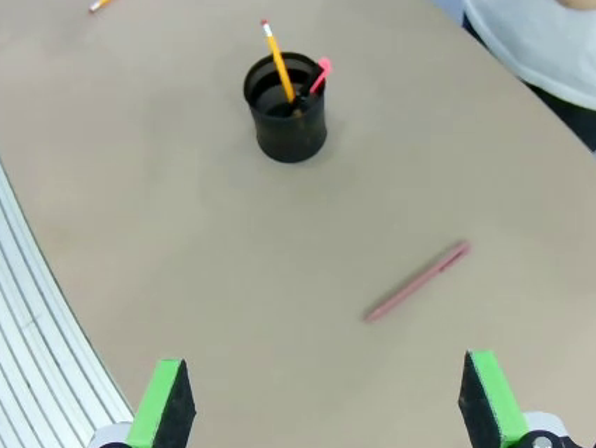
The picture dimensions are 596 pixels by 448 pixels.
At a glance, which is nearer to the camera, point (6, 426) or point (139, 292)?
point (139, 292)

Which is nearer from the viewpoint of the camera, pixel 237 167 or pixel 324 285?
pixel 324 285

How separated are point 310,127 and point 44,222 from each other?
345 millimetres

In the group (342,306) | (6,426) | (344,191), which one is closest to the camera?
(342,306)

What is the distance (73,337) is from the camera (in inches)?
26.10

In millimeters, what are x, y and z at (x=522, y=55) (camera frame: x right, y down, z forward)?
(340, -257, 698)

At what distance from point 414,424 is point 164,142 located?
42.6 centimetres

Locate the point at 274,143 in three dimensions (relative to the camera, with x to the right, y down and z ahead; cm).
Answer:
(-2.6, -8.6, 54.4)

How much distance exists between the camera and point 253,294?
53.2 centimetres

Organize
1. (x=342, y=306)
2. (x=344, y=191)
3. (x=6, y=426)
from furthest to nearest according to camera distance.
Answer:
(x=6, y=426) → (x=344, y=191) → (x=342, y=306)

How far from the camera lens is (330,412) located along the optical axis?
1.598ft

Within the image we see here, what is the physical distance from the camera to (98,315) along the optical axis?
536 millimetres

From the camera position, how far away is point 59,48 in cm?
66.8

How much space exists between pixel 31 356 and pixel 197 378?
322 mm

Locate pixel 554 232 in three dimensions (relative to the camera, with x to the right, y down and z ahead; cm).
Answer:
(29.0, 1.0, 52.9)

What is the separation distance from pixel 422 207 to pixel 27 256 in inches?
22.72

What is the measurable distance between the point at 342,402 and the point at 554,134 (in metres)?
0.41

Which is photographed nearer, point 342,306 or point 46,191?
point 342,306

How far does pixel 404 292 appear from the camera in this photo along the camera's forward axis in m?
0.52

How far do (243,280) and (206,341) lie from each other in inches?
2.99

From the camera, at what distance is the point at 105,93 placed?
632mm

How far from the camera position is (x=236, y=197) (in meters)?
0.57

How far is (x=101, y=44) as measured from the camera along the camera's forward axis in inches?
26.08
